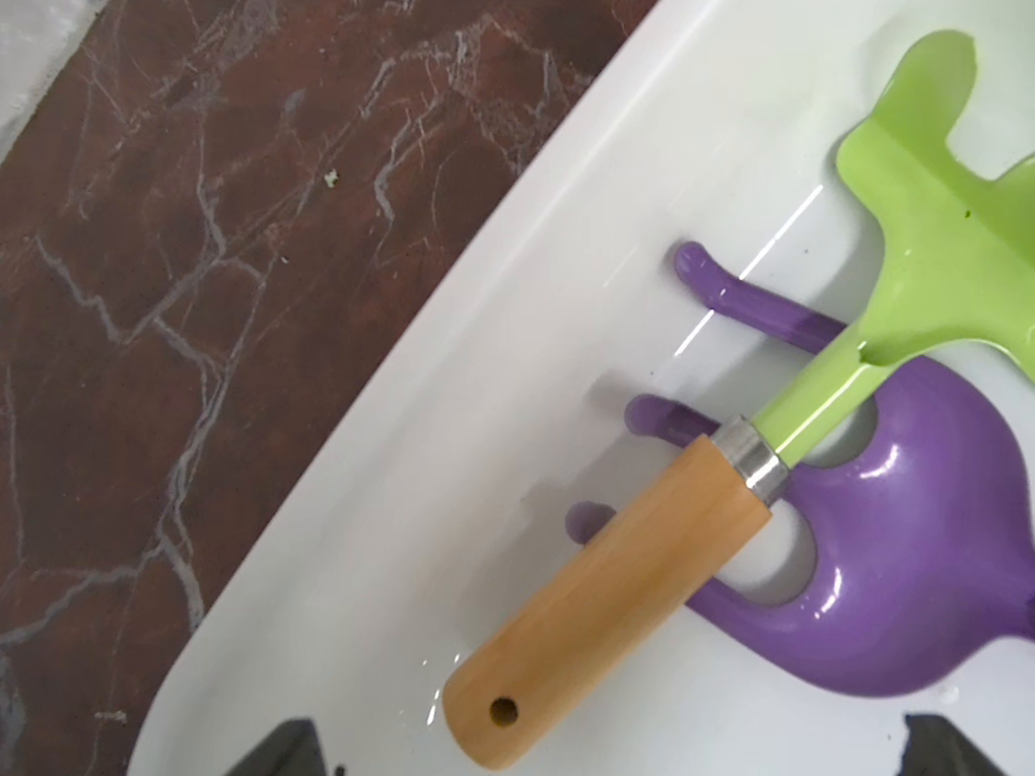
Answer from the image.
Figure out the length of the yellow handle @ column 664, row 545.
3.1 in.
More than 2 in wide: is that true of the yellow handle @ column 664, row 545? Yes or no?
No.
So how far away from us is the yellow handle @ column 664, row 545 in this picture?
5.5 in.
